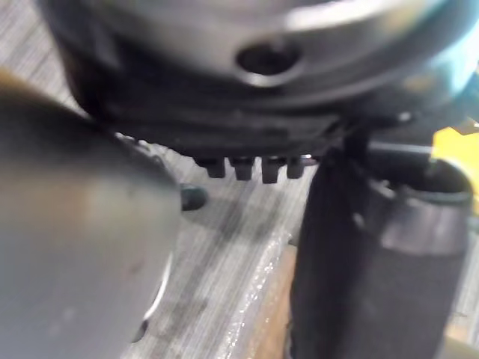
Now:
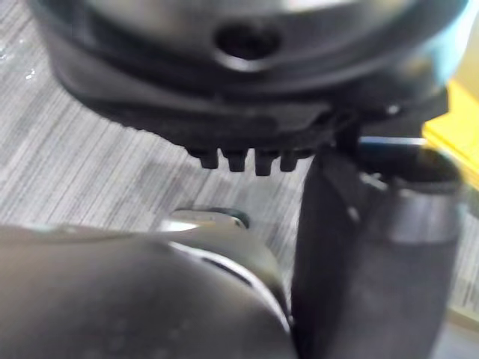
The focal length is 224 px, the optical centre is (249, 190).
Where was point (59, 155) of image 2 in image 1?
out of view
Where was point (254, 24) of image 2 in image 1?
moved
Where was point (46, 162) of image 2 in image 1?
out of view
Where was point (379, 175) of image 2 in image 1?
on the gripper
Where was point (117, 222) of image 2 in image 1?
hidden
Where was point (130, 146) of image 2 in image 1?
hidden
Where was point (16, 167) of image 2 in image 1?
out of view
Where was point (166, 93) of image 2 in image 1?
moved
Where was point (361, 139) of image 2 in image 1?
moved
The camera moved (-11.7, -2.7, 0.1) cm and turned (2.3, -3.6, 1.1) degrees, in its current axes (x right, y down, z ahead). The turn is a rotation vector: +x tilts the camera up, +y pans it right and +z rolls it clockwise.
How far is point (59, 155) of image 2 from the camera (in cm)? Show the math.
Match in image 1: out of view, so can't triangulate
Depth by eye: about 52.5 cm
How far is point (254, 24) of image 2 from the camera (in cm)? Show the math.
Match in image 1: it moved, so can't triangulate
Depth by eye: about 3.9 cm
